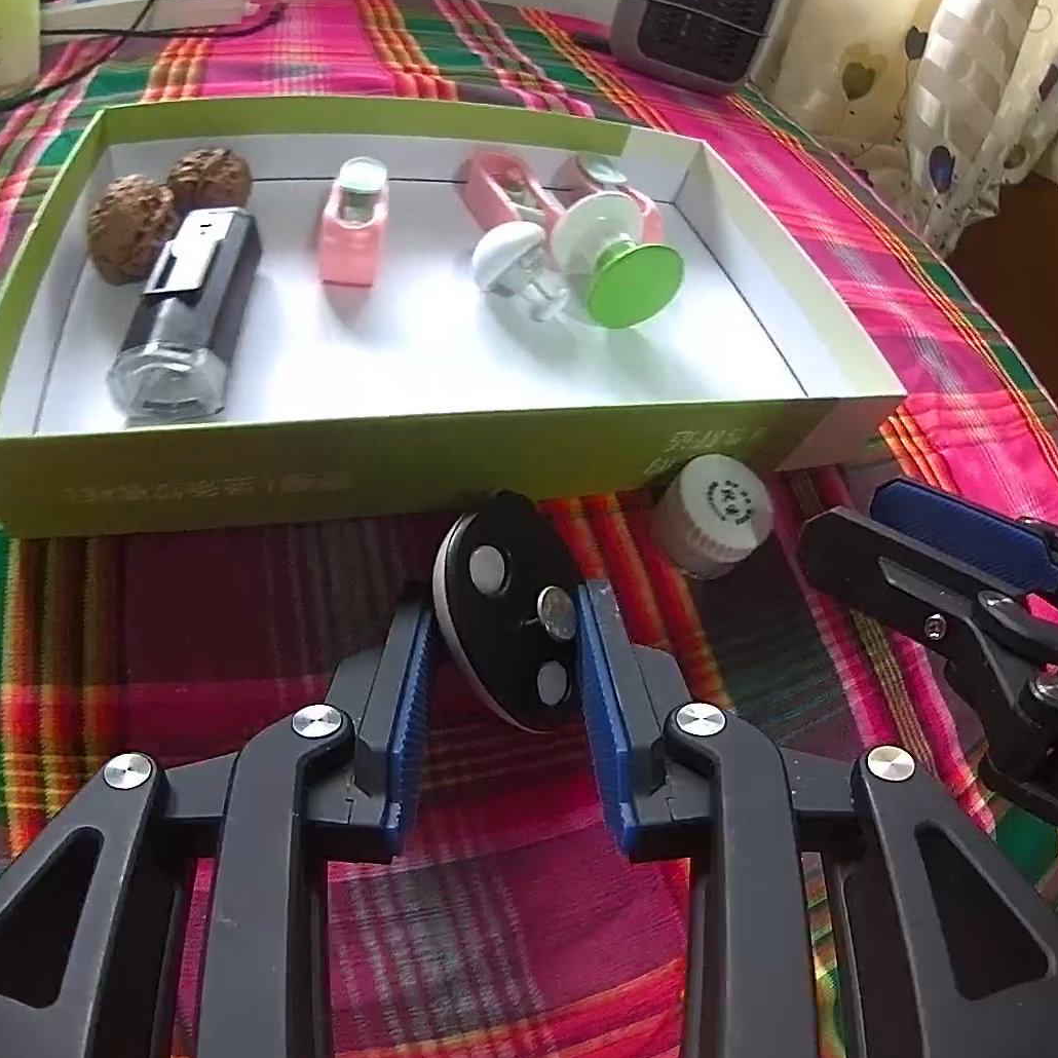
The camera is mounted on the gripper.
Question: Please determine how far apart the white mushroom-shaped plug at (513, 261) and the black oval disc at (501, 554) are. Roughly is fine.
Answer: Estimated: 0.10 meters.

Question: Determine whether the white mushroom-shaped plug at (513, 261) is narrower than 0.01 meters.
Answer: No.

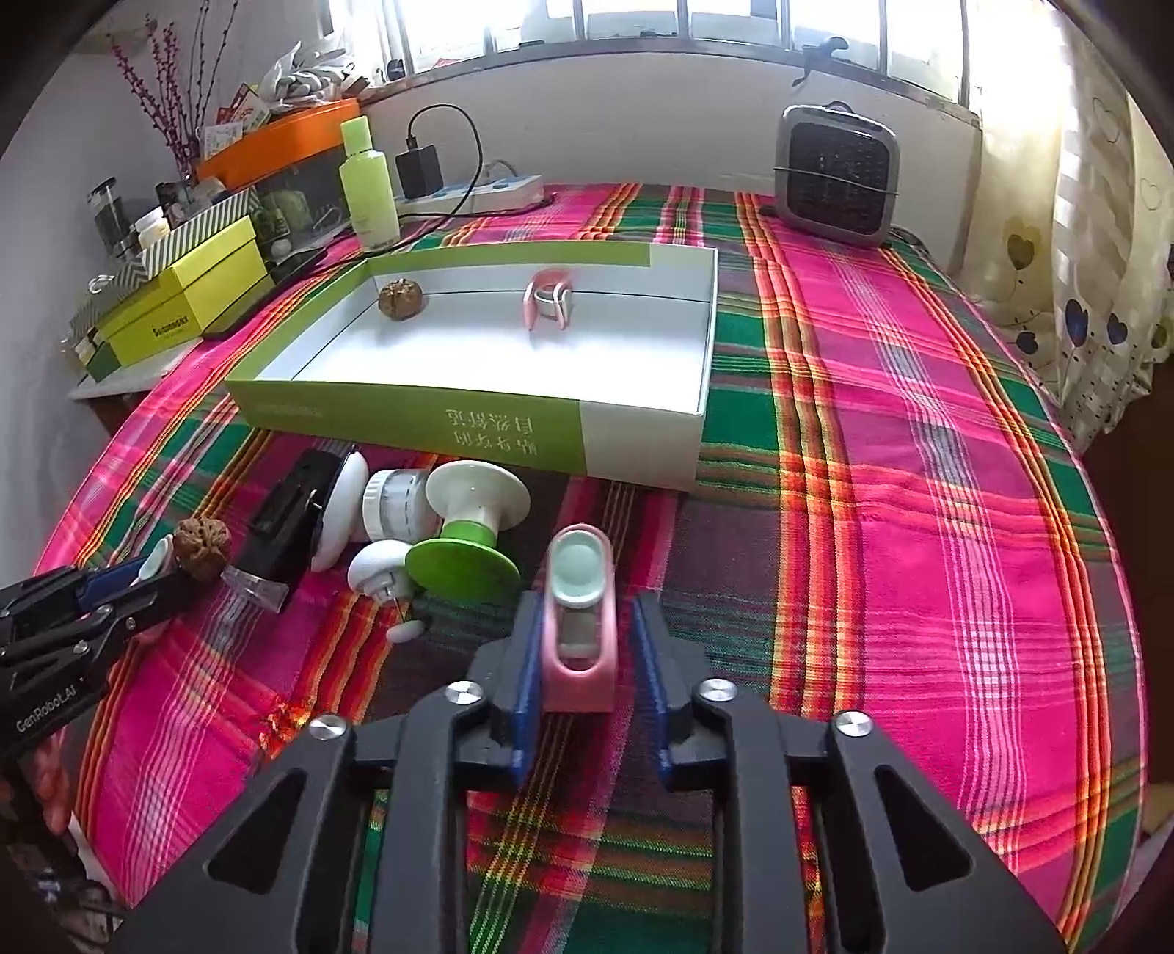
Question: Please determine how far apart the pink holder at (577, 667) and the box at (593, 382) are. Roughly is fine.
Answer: Estimated: 0.13 meters.

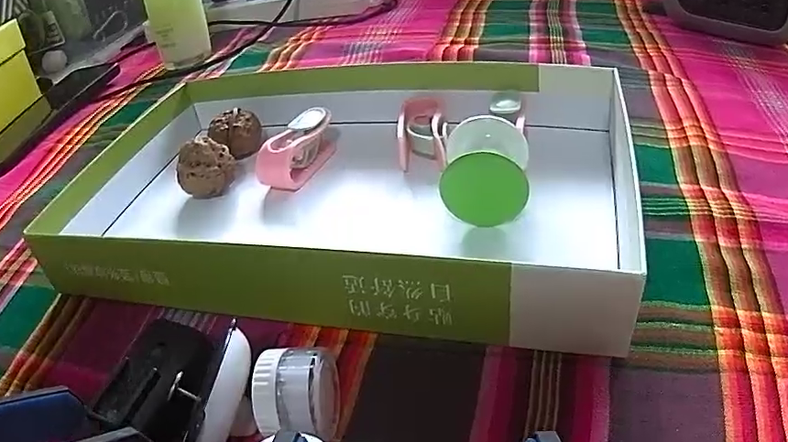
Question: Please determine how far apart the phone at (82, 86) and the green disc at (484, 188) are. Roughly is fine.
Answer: Estimated: 0.41 meters.

